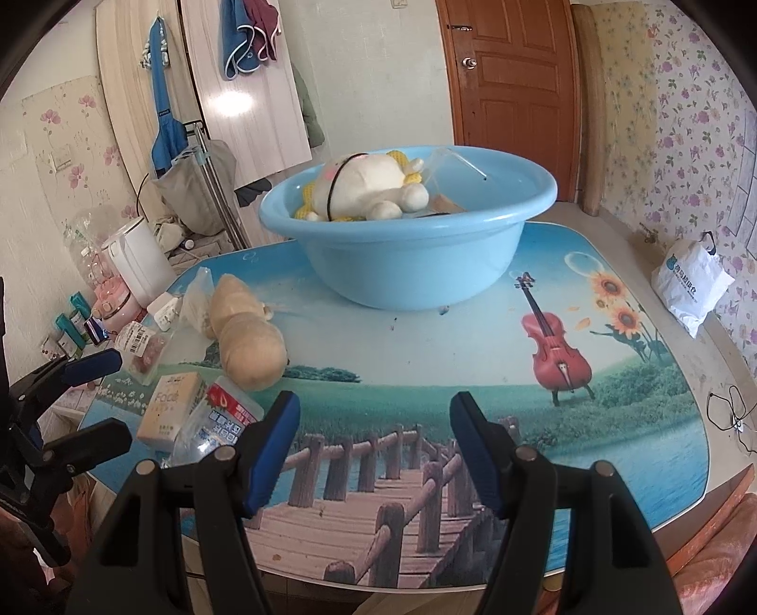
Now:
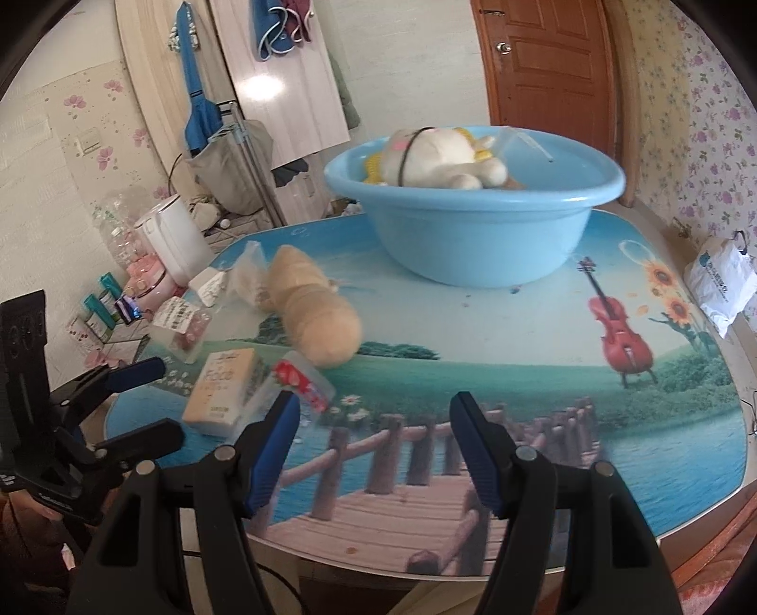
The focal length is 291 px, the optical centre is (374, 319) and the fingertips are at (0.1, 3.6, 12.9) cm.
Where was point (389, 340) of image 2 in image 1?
[316, 364]
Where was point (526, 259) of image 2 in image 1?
[453, 280]
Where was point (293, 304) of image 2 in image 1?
[225, 333]
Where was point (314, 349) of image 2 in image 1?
[240, 375]
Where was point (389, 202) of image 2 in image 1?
[312, 235]
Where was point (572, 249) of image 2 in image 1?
[506, 265]
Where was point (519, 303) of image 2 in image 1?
[446, 324]
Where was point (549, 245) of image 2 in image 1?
[478, 264]
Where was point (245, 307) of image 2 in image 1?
[194, 333]
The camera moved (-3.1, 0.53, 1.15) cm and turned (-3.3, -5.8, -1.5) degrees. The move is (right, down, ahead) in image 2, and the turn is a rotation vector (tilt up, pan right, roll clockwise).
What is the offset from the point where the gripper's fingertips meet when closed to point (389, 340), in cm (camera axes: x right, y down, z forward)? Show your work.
In image 1: (316, 364)
Lens distortion: small
With the camera's turn undone = (316, 364) rotated by (3.3, 5.8, 1.5) degrees = (346, 345)
Disparity in x = 346 - 389 = -43 px
Pixels from centre = 346 - 374 = -28 px
Depth = (focal length * move right - pixels from centre * move ahead) / disparity = (291 * (-3.1) - (-28) * 1.15) / (-43) = (-902.1 - (-32.2)) / (-43) = -869.9 / (-43) = 20.2 cm
Right of the camera = (x - centre x) * depth / focal length = (389 - 374) * 20.2 / 291 = 1.0 cm
Down from the camera = (y - centre y) * depth / focal length = (340 - 319) * 20.2 / 291 = 1.5 cm
From the fingertips = (right, down, depth) - fingertips = (1.0, 1.5, 20.2) - (0.1, 3.6, 12.9) = (0.9, -2.1, 7.3) cm
Between the fingers? no
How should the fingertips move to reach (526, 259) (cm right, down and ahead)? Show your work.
In image 1: (453, 280)
Lens distortion: too large to triangulate
Depth by eye: about 17.2 cm
Right of the camera: about 10.1 cm
Down from the camera: about -4.0 cm
From the fingertips = (right, down, depth) - fingertips = (10.1, -4.0, 17.2) - (0.1, 3.6, 12.9) = (10.0, -7.6, 4.3) cm
Between the fingers? no
